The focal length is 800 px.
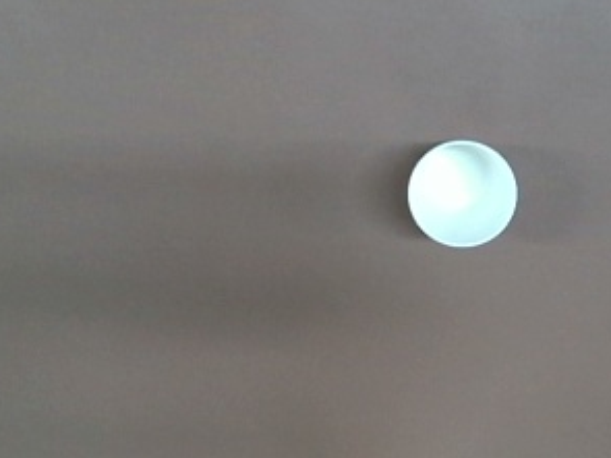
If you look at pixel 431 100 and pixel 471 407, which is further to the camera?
pixel 471 407

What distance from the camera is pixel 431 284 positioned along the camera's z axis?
0.658 meters

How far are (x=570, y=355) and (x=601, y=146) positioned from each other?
0.583 ft

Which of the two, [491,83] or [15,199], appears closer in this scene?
[491,83]

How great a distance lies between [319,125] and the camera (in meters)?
0.641

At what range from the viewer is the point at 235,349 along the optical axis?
0.694 meters

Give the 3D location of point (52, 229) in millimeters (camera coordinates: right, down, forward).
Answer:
(-207, 0, 690)

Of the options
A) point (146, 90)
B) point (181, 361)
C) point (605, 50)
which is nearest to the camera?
point (605, 50)

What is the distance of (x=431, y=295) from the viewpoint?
660mm

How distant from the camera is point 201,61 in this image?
0.642 meters

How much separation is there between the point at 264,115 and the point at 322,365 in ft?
0.709

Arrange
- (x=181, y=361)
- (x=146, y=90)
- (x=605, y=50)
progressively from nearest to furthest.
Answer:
1. (x=605, y=50)
2. (x=146, y=90)
3. (x=181, y=361)

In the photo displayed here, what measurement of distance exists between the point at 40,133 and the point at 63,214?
68mm

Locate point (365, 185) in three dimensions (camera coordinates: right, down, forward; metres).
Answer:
(0.049, -0.035, 0.647)

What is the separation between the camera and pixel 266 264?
26.49 inches

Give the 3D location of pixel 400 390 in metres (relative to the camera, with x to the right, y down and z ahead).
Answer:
(0.082, 0.138, 0.683)

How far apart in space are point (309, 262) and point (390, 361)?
0.110 metres

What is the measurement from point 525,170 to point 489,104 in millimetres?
60

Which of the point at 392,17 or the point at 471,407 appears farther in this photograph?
the point at 471,407

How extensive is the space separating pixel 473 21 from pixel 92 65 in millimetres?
301

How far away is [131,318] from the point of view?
2.296ft

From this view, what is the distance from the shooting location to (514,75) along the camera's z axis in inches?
24.06

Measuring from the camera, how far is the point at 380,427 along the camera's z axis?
693 millimetres
